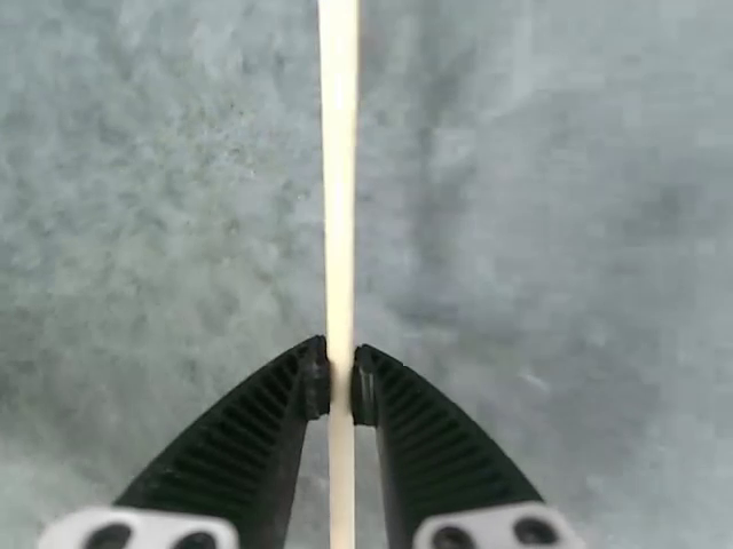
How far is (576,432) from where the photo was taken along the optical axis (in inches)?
8.75

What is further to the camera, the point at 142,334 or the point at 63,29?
the point at 142,334

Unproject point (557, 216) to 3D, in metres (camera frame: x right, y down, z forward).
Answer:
(0.066, -0.018, 0.175)

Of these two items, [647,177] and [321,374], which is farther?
[647,177]

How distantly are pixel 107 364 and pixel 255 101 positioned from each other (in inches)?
4.27

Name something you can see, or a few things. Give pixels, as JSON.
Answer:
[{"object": "pale wooden chopstick", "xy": [338, 172]}]

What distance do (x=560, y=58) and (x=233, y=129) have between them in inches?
3.87

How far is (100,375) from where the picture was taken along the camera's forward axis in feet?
0.62

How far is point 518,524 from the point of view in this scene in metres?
0.07

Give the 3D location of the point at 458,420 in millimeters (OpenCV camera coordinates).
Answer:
(19, 29, 99)

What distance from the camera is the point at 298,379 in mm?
114

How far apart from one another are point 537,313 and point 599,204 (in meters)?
0.04

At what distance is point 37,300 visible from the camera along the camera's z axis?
174mm

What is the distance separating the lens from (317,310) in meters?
0.18

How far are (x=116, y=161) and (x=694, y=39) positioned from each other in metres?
0.18

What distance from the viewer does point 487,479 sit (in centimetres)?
8.5

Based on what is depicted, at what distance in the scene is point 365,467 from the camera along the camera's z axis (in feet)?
0.72

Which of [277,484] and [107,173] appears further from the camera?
[107,173]
